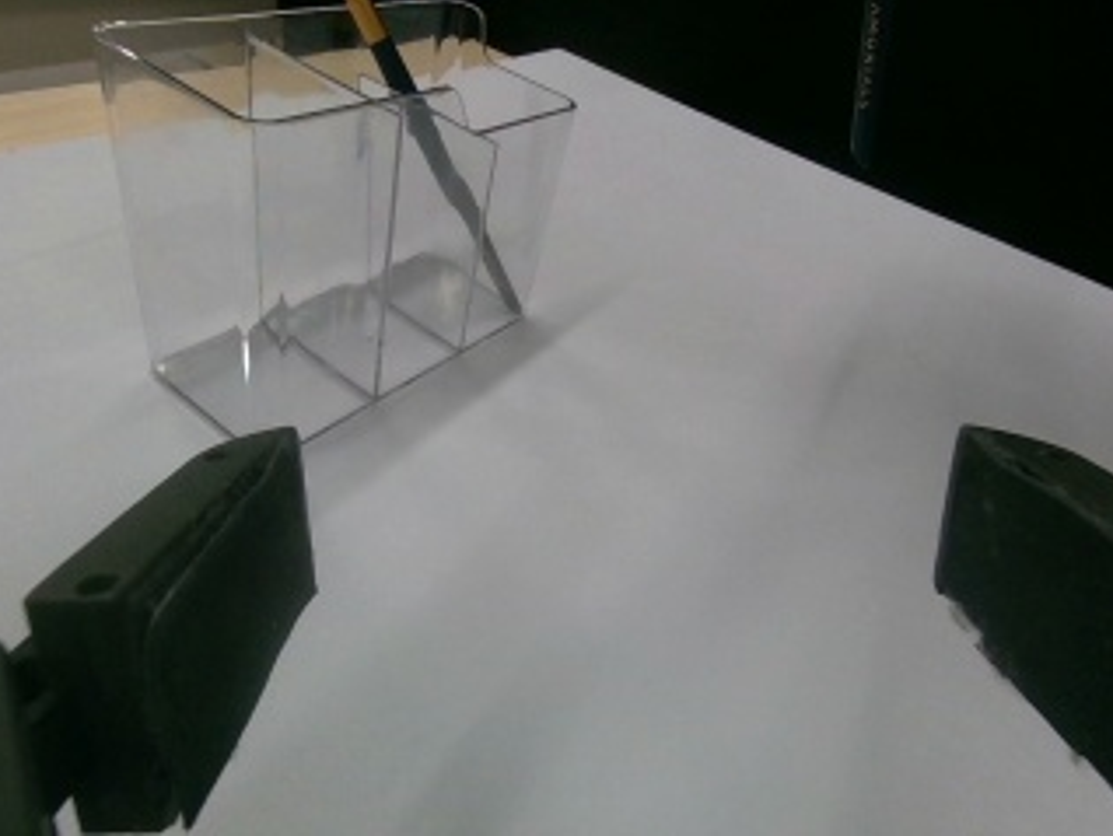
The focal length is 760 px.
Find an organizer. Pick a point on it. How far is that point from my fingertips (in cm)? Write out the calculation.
Where the fingertips would meet: pixel (615, 466), depth ≈ 11.4 cm
Organizer: pixel (334, 201), depth ≈ 18.2 cm
Forward = object depth - fingertip depth = 18.2 - 11.4 = 6.8 cm
Right of the fingertips ≈ -6.1 cm
Down from the fingertips ≈ -5.9 cm
Total distance = √(forward² + right² + down²) = √(6.8² + (-6.1)² + (-5.9)²) = 10.9 cm
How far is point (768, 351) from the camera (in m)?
0.323
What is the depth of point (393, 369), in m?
0.245
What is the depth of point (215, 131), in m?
0.160
